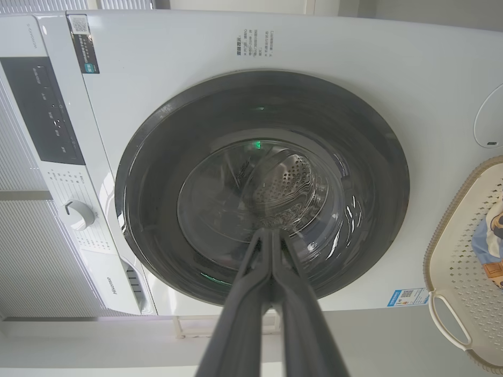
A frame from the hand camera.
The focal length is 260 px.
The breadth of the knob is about 5.0 cm.
